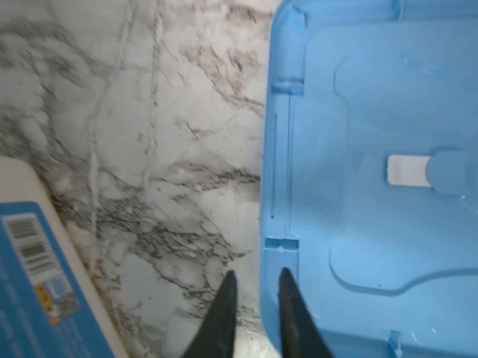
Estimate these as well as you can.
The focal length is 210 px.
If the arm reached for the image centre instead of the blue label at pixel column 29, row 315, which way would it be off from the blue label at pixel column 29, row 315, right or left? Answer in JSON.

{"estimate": "right"}

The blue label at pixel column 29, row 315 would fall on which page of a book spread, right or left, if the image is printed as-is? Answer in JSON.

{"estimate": "left"}

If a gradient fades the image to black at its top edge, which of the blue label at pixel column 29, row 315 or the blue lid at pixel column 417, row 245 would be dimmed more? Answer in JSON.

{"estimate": "the blue lid"}

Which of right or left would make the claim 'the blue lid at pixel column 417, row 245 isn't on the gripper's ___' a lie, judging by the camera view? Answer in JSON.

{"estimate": "right"}

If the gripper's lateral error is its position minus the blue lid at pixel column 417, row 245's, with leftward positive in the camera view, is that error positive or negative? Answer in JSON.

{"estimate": "positive"}

